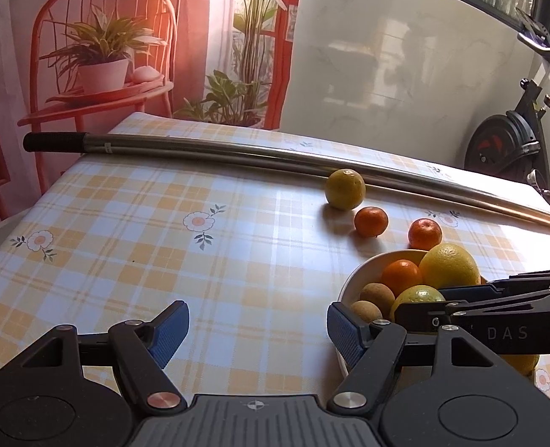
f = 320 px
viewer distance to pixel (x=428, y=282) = 24.1 cm
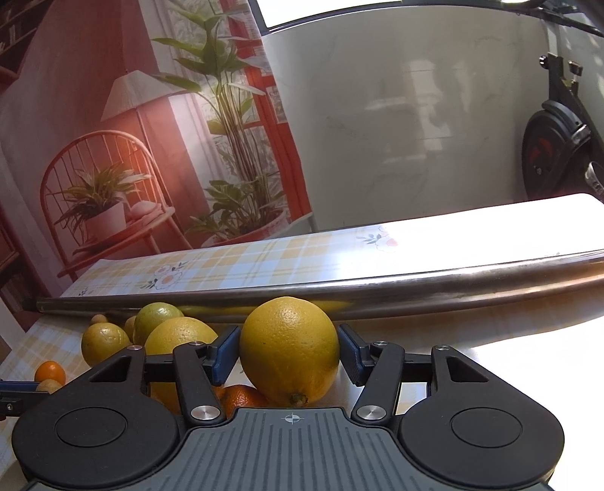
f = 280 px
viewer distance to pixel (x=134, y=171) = 73.7 cm
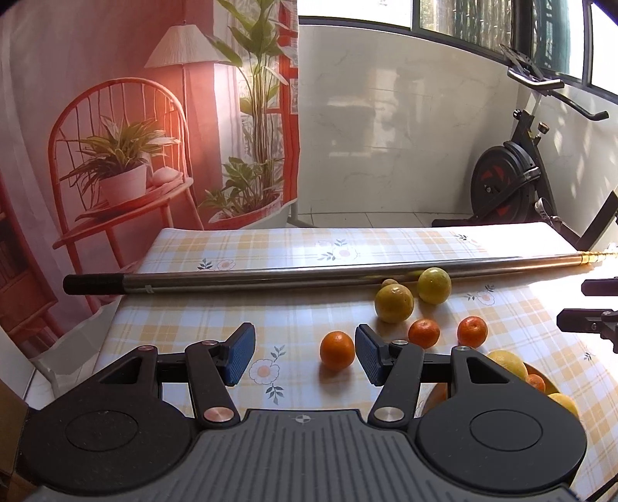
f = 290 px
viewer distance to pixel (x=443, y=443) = 4.6 cm
